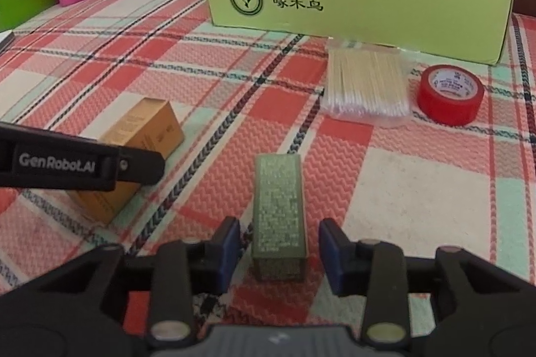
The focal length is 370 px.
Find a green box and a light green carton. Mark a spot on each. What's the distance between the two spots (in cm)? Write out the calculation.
Green box: pixel (279, 216), depth ≈ 15.4 cm
Light green carton: pixel (356, 9), depth ≈ 28.9 cm
Offset across the image ≈ 15.4 cm
Depth offset = 28.9 - 15.4 = 13.5 cm
Total distance = sqrt(offset across the image^2 + depth offset^2) = sqrt(15.4^2 + 13.5^2) = 20.5 cm
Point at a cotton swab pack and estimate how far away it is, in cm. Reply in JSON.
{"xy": [364, 85], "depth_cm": 24.9}
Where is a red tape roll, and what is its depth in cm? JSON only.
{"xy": [450, 93], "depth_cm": 22.5}
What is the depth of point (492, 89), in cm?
24.9
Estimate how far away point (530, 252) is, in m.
0.149
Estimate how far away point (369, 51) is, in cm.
28.1
